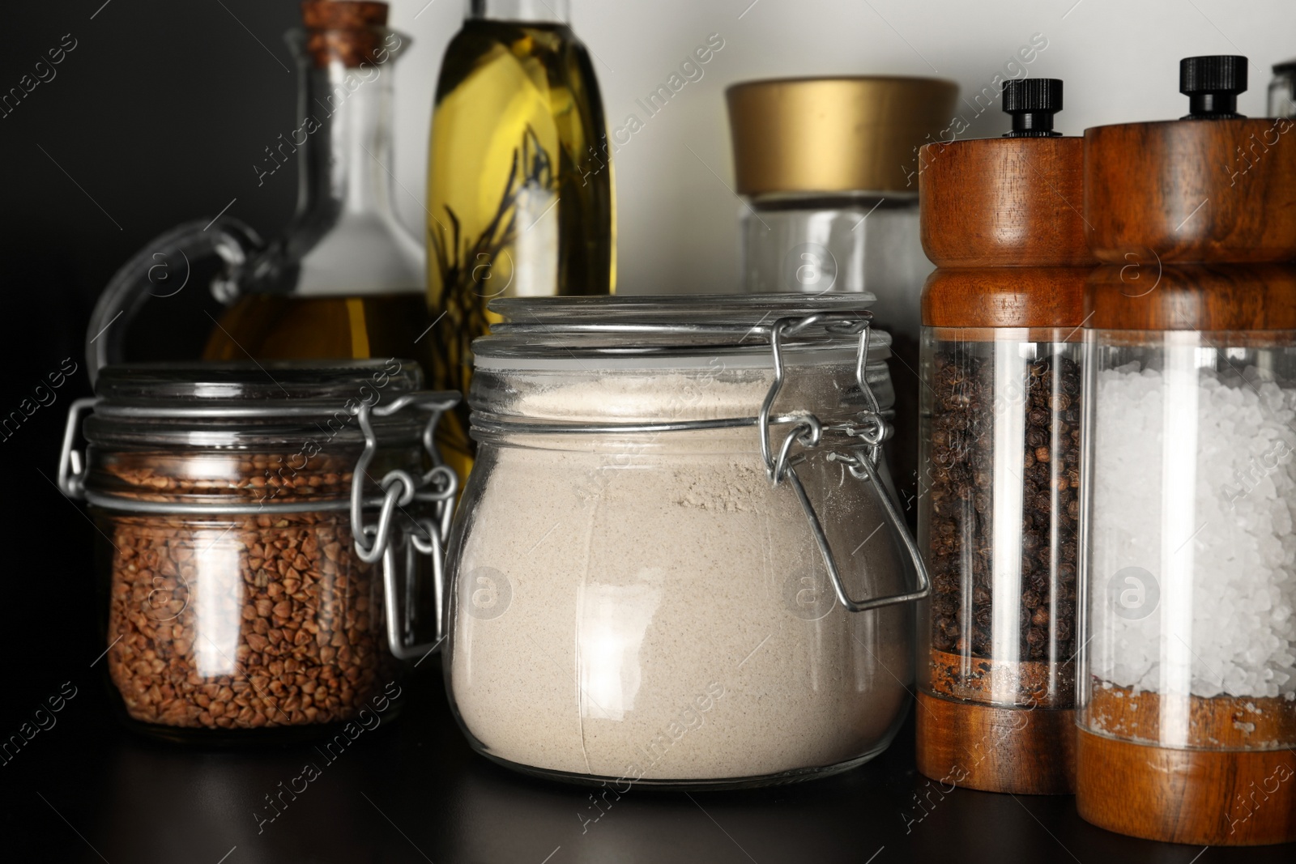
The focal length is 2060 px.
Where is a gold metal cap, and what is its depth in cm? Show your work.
Position in the image: (835, 132)
Edge pixels: (734, 142), (949, 119)
Size in the image = √((949 - 734)² + (142 - 119)²) = 216 px
Physical size ≈ 6.2 cm
Depth = focal length × physical size / size in the image = 2060 × 6.2 / 216 = 59.1 cm
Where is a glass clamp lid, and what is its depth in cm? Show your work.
Position in the image: (734, 341)
Edge pixels: (496, 302), (885, 434)
Size in the image = √((885 - 496)² + (434 - 302)²) = 411 px
Physical size ≈ 9.7 cm
Depth = focal length × physical size / size in the image = 2060 × 9.7 / 411 = 48.6 cm
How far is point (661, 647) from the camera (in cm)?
47.0
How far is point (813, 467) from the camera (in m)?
0.49
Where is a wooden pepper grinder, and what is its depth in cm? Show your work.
Position in the image: (1001, 453)
Edge pixels: (995, 789), (1006, 84)
Size in the image = √((1006 - 995)² + (789 - 84)²) = 705 px
Physical size ≈ 16.5 cm
Depth = focal length × physical size / size in the image = 2060 × 16.5 / 705 = 48.2 cm
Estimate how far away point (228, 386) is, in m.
0.53
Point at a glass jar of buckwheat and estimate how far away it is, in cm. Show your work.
Position in the image: (262, 539)
Edge pixels: (246, 738), (274, 364)
Size in the image = √((274 - 246)² + (738 - 364)²) = 375 px
Physical size ≈ 9.7 cm
Depth = focal length × physical size / size in the image = 2060 × 9.7 / 375 = 53.3 cm
